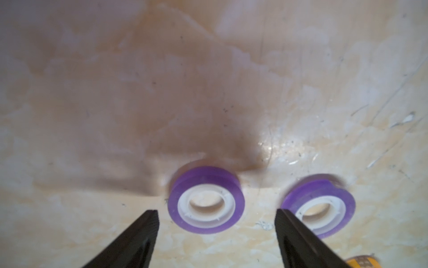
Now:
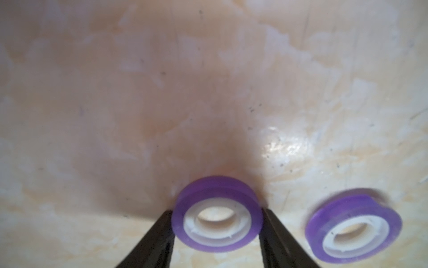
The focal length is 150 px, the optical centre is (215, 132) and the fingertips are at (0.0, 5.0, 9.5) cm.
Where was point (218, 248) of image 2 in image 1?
[208, 230]
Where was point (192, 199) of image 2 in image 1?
[183, 187]
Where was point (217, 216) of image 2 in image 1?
[206, 201]
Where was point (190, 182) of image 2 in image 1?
[180, 172]
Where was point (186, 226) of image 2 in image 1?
[180, 210]
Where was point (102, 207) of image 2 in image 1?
[103, 196]
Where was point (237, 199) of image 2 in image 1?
[222, 186]
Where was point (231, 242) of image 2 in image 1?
[219, 224]
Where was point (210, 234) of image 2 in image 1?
[200, 217]
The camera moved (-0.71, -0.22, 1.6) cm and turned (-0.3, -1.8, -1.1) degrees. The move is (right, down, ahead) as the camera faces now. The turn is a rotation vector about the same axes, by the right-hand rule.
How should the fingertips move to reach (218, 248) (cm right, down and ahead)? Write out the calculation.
In image 1: (208, 230)
Lens distortion: small
With the camera's turn undone = (208, 230) rotated by (0.3, 1.8, 1.1) degrees = (211, 229)
Shift in y = 229 - 248 = -19 px
Pixels from centre = 229 - 132 = 97 px
Depth = (focal length * move down - pixels from centre * move ahead) / shift = (150 * (-0.22) - 97 * 1.6) / (-19) = (-33 - 155.2) / (-19) = -188.2 / (-19) = 9.9 cm
Right of the camera ~ 0.2 cm
Down from the camera ~ 7.2 cm
From the fingertips = (right, down, depth) - fingertips = (0.2, 7.2, 9.9) - (0.0, 5.0, 9.5) = (0.2, 2.2, 0.4) cm
Between the fingers? no
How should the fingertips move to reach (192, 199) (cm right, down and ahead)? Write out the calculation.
In image 1: (183, 187)
Lens distortion: small
With the camera's turn undone = (183, 187) rotated by (0.3, 1.8, 1.1) degrees = (187, 185)
Shift in y = 185 - 199 = -14 px
Pixels from centre = 185 - 132 = 53 px
Depth = (focal length * move down - pixels from centre * move ahead) / shift = (150 * (-0.22) - 53 * 1.6) / (-14) = (-33 - 84.8) / (-14) = -117.8 / (-14) = 8.4 cm
Right of the camera ~ -1.3 cm
Down from the camera ~ 3.5 cm
From the fingertips = (right, down, depth) - fingertips = (-1.3, 3.5, 8.4) - (0.0, 5.0, 9.5) = (-1.3, -1.5, -1.1) cm
Between the fingers? no
